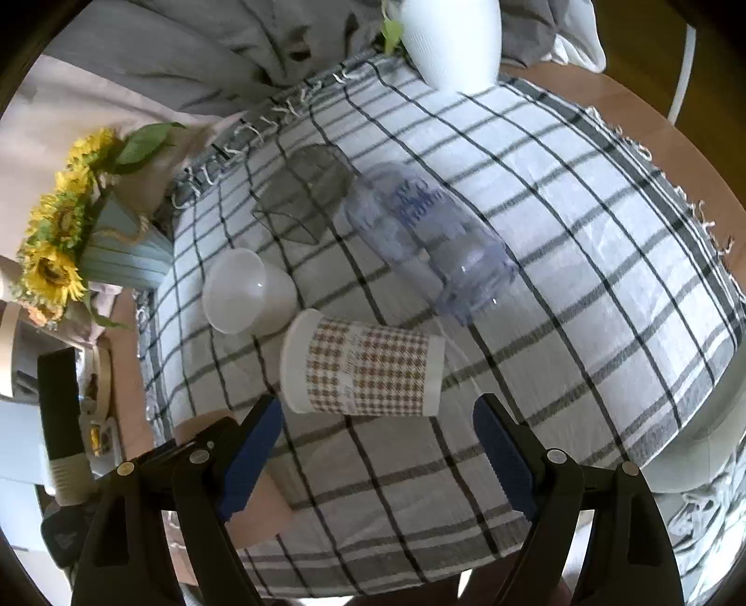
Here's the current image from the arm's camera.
**Question:** What's the end-to-end length of the houndstooth cup seen at column 369, row 373 in centimetres? No need to be exact. Answer in a sentence.
**Answer:** I'd say 9 cm.

**Question:** Hey, how wide's the houndstooth cup seen at column 369, row 373 in centimetres? No need to be exact. Tell me briefly.
**Answer:** Approximately 6 cm.

